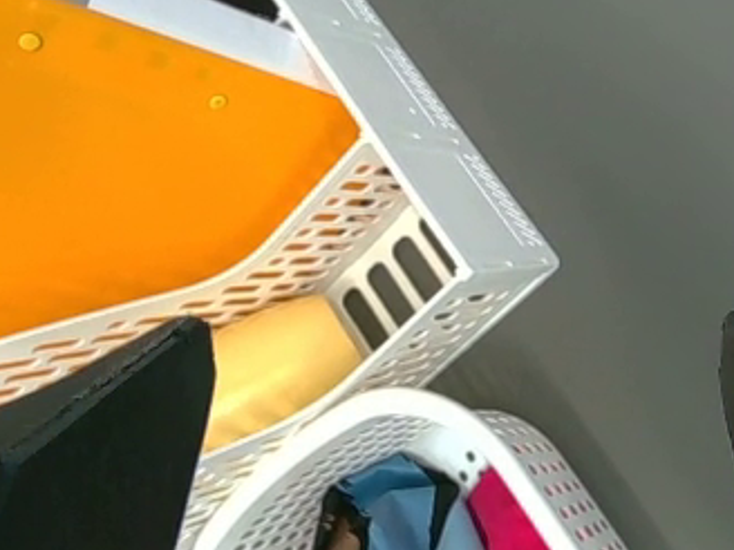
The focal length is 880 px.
Question: Distance of the point at (506, 267) from the lens? Use centimeters. Round it. Write numbers in words.
Answer: Forty centimetres

Question: Distance, the point at (535, 171) to the point at (256, 408)? Use centimeters. Round it. Write numbers in words.
Answer: Nineteen centimetres

Question: distance camera the point at (256, 408)
Use centimeters. Round it. Write numbers in words.
Answer: Forty-five centimetres

Question: Distance of the point at (81, 61) from the lens? Use centimeters. Round it. Write numbers in words.
Answer: Thirty-seven centimetres

Question: The point at (59, 519) and the point at (506, 267): distance? Use centimeters. Round it. Write numbers in words.
Answer: Thirty-one centimetres

